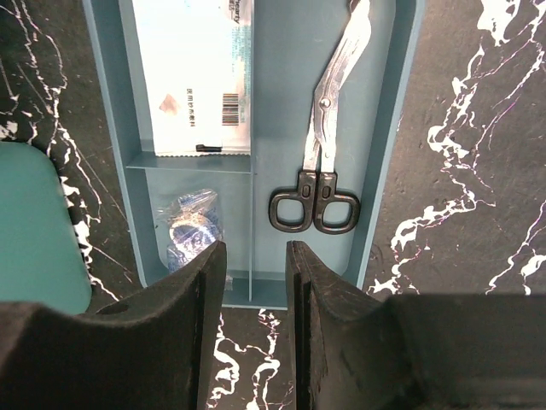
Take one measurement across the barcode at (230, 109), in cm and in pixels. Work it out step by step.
Actual size ≈ 1.8 cm
Edges: (230, 93), (230, 125)
Size in pixels = 125 - 93 = 32 px
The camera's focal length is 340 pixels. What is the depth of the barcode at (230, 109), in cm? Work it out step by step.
Distance from the camera = focal length * actual size / size in pixels = 340 * 1.8 / 32 = 19.1 cm
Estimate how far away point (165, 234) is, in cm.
24.3
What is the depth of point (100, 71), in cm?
16.8
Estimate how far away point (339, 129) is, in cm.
20.7
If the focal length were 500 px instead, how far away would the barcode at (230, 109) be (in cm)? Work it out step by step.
Distance from the camera = focal length * actual size / size in pixels = 500 * 1.8 / 32 = 28.1 cm
